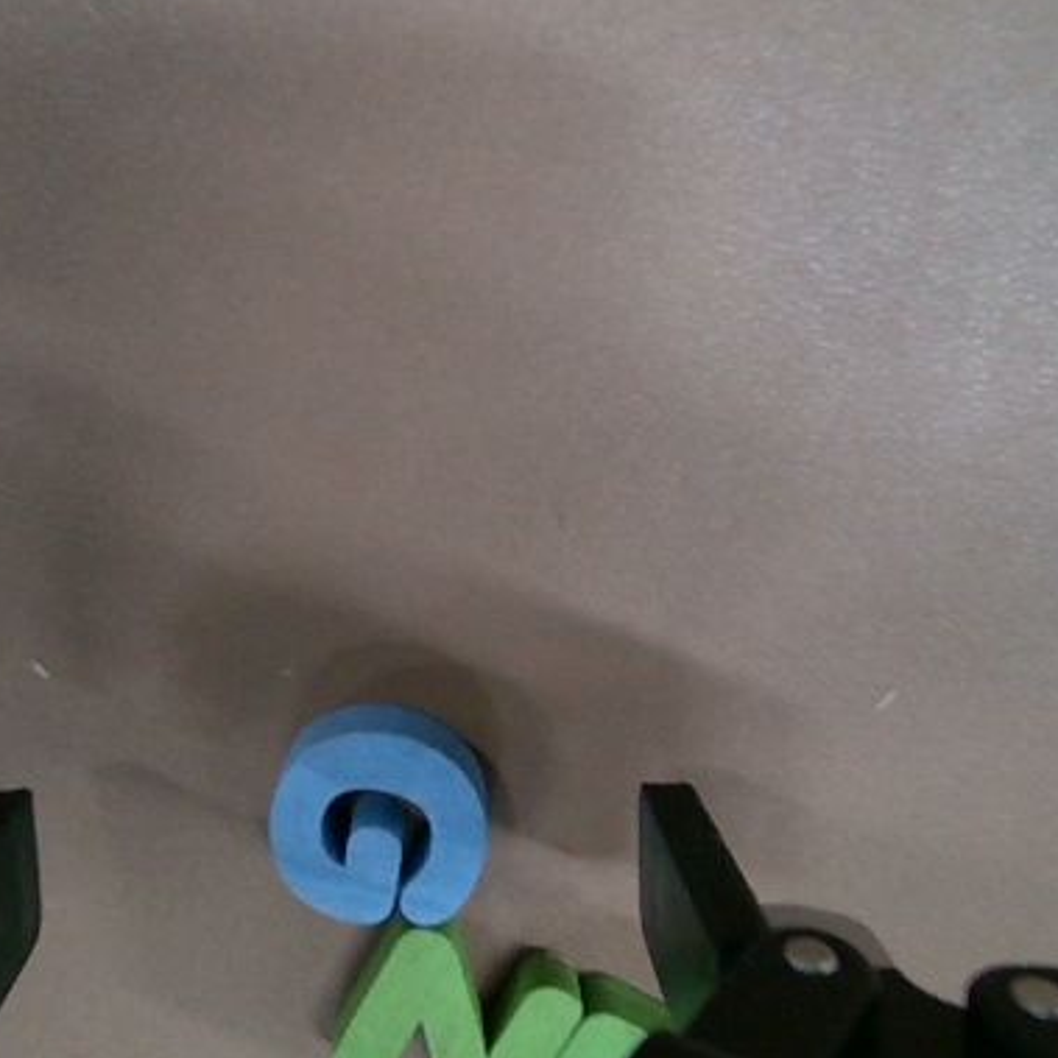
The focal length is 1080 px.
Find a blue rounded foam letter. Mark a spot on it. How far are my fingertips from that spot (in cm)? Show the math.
Where the fingertips would meet: at (337, 810), depth: about 16.4 cm
Blue rounded foam letter: at (381, 805), depth: about 15.6 cm
Forward = object depth - fingertip depth = 15.6 - 16.4 = -0.8 cm
Right of the fingertips: about 0.7 cm
Down from the fingertips: about -0.4 cm
Distance = sqrt(forward^2 + right^2 + down^2) = sqrt((-0.8)^2 + 0.7^2 + (-0.4)^2) = 1.1 cm
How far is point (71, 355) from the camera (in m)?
0.148
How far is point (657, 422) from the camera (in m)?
0.144
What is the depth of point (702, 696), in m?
0.152
